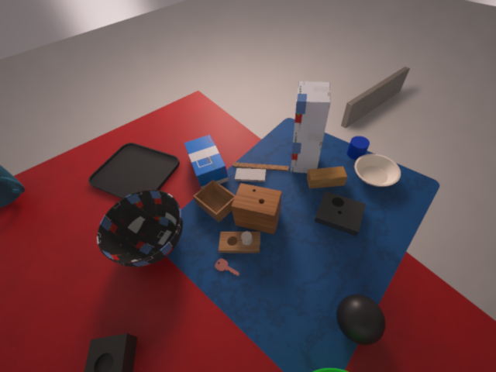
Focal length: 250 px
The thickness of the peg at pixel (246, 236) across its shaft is 0.8 in.
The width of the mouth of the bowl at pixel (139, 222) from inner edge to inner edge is 5.8 in.
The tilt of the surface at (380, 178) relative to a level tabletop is 1 deg.
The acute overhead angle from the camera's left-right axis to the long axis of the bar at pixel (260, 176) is 7 deg.
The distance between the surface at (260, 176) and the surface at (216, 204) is 4.8 in.
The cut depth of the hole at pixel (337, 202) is 0.6 in.
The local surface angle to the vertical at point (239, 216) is 0 deg.
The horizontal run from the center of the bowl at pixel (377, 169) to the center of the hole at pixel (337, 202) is 5.0 in.
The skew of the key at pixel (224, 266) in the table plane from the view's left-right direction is 31 deg.
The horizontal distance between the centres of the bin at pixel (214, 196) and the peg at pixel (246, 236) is 4.6 in.
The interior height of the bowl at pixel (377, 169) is 0.8 in.
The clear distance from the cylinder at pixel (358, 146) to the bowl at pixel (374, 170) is 0.4 in.
